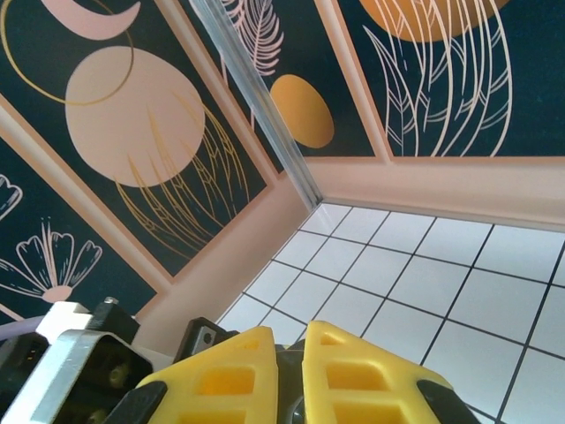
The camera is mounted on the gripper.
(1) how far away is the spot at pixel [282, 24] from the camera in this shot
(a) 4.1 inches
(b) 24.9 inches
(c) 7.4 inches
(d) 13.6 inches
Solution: b
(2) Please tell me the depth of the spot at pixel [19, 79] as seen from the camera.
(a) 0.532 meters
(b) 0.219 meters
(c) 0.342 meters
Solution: a
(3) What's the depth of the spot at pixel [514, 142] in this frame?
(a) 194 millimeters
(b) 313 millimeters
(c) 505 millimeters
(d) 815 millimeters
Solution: c
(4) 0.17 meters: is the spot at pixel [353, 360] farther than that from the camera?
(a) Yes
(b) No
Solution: b
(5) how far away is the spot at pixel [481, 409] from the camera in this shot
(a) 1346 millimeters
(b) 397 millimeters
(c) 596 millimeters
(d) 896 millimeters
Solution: b
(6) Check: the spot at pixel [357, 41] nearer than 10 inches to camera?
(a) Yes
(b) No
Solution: b
